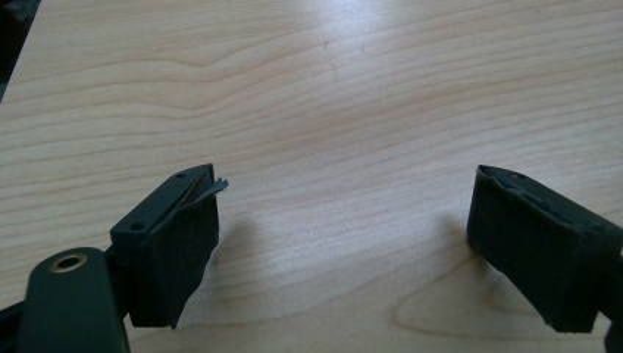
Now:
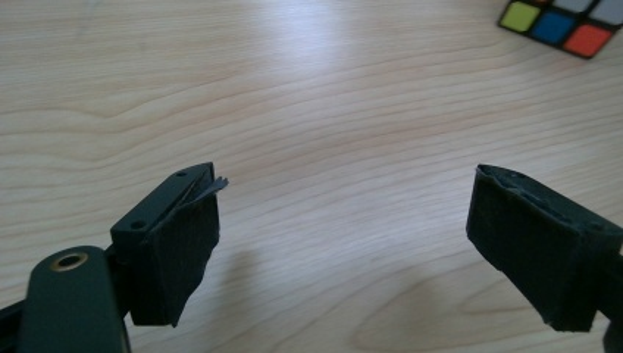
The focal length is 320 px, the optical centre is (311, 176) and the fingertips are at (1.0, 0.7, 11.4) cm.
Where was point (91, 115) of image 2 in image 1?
[186, 64]
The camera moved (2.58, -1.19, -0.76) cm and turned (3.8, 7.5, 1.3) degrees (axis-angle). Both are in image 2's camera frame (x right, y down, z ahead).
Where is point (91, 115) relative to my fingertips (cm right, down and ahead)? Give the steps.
In image 1: (186, 64)
Lens distortion: small
With the camera's turn undone = (186, 64) rotated by (-3.8, -7.5, -1.3) degrees = (136, 85)
Parallax in x = 136 − 91 = 45 px
Pixels from centre = 136 − 311 = -175 px
Depth = (focal length × move right − pixels from centre × move ahead) ÷ parallax = (320 × 2.58 − (-175) × (-0.76)) ÷ 45 = (825.6 − 133) ÷ 45 = 692.6 ÷ 45 = 15.4 cm
Right of the camera = (x − centre x) × depth ÷ focal length = (91 − 311) × 15.4 ÷ 320 = -10.6 cm
Down from the camera = (y − centre y) × depth ÷ focal length = (115 − 176) × 15.4 ÷ 320 = -2.9 cm
Offset = (right, down, depth) − fingertips = (-10.6, -2.9, 15.4) − (1.0, 0.7, 11.4) = (-11.6, -3.6, 4.0) cm
Between the fingers? no
